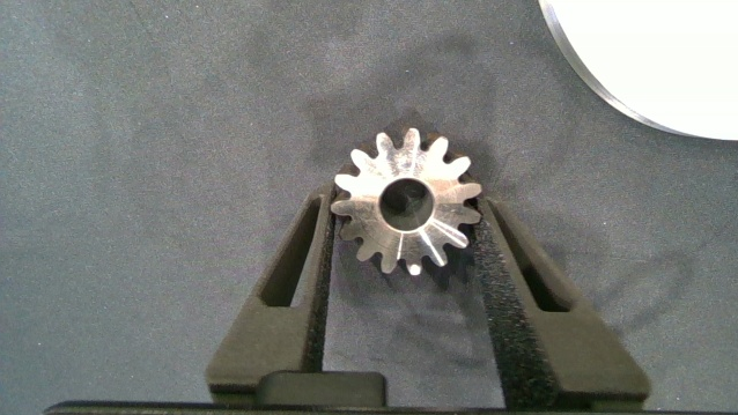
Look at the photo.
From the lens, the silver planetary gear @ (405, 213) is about 4.5 in away.
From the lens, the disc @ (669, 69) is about 4.4 in away.
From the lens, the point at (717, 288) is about 5.3 in away.
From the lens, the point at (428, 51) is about 4.6 in away.
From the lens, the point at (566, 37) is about 4.4 in away.
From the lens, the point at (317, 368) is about 3.0 in away.
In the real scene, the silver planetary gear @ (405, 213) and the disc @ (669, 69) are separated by 3.5 in, point to point.
